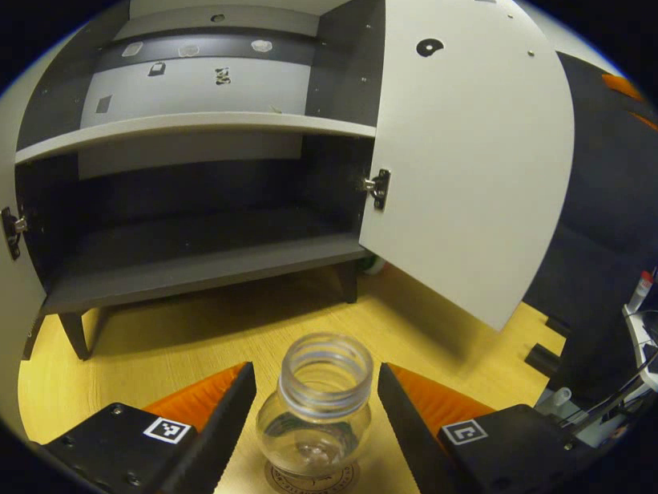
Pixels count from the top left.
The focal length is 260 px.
### Give me the direct distance from point (411,121) to the cabinet at (192,209). Round it. Tell me briefly.
approx 41 centimetres

### what is distance between point (316,170) and point (275,286)
Round it. Tell me briefly.
Best guess: 26 centimetres.

### Please report the distance between the lens and the cabinet at (192,209). Round it. Tell me briefly.
That's 44 centimetres.

### farther from camera: point (486,362) than point (316,170)?
No.

